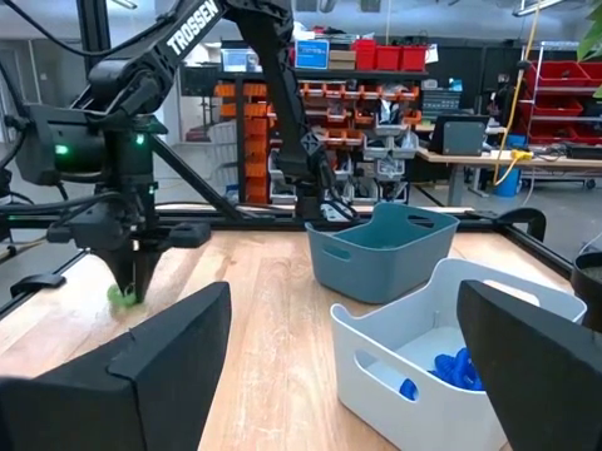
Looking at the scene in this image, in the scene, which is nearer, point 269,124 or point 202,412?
point 202,412

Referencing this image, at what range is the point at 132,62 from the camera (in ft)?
1.369

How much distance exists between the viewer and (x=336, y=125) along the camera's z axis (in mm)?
2297

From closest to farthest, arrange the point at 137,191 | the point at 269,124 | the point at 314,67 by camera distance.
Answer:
1. the point at 137,191
2. the point at 314,67
3. the point at 269,124

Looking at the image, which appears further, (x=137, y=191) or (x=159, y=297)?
(x=159, y=297)

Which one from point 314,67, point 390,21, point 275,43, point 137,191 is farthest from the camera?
point 390,21

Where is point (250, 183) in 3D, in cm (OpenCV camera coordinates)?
(-34.9, -28.9, 277.1)

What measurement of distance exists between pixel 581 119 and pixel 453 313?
4.094m

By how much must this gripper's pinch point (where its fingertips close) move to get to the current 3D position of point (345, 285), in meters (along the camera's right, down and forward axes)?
(0.045, 0.055, 0.393)

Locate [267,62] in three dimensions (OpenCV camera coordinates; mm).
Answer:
(-51, -251, 615)

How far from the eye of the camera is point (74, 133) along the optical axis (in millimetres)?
391

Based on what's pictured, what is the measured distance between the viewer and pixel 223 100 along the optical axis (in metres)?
2.718

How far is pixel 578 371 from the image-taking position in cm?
6.4

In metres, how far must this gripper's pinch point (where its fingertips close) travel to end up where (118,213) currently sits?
0.361

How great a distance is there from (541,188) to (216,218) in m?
4.657

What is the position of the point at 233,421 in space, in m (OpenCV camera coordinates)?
(-0.052, 0.153, 0.312)

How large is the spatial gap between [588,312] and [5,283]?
112.67 inches

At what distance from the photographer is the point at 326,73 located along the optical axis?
215.6 centimetres

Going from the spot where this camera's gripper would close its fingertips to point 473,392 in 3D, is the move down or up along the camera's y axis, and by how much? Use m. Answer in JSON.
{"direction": "down", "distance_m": 0.079}

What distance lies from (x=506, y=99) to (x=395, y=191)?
2.207m

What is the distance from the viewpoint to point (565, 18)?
4642mm

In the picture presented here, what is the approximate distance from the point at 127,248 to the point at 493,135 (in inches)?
146.26

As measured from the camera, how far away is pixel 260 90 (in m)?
2.576

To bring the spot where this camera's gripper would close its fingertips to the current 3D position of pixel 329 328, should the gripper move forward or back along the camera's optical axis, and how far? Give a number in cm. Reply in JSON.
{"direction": "forward", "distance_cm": 33.0}

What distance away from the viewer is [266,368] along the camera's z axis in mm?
374

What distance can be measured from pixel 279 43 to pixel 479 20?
197.22 inches

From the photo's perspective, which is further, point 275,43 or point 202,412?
point 275,43
